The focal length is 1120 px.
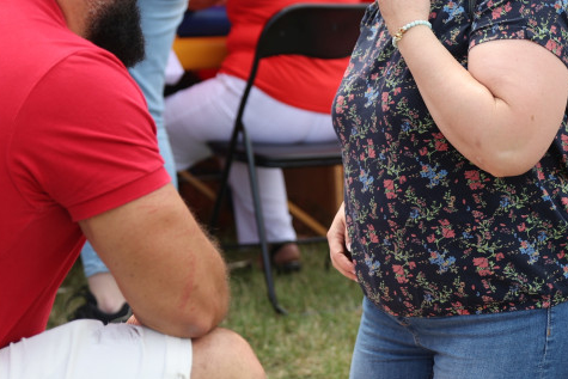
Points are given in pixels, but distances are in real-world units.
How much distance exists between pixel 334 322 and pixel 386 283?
181 centimetres

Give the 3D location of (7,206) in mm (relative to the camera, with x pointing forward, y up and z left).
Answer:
(1546, -23, 381)

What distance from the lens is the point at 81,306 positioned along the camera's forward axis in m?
3.55

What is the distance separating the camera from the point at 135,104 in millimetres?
1588

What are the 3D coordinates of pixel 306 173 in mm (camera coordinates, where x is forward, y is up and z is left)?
(5205, 72, -105)

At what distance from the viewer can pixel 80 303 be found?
396 centimetres

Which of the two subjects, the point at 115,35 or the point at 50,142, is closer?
the point at 50,142

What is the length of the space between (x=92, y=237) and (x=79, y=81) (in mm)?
221

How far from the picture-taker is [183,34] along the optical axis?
4849 millimetres

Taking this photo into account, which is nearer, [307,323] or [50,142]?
[50,142]

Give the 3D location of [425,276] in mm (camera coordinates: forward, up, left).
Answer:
(1933, -150, -242)

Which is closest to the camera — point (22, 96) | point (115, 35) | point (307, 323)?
point (22, 96)

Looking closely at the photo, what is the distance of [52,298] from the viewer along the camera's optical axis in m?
1.81

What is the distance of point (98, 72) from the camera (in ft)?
5.11

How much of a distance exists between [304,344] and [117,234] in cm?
206

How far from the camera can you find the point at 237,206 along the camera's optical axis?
4642 millimetres

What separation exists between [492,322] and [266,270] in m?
2.04

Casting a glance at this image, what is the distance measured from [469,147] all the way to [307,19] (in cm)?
227

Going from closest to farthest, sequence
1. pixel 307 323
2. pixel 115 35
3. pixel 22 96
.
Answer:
pixel 22 96 < pixel 115 35 < pixel 307 323

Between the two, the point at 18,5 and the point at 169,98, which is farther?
the point at 169,98

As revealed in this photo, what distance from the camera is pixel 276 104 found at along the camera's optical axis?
13.6 feet

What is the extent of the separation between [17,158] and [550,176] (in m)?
0.90

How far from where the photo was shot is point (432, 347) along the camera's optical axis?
2.02m
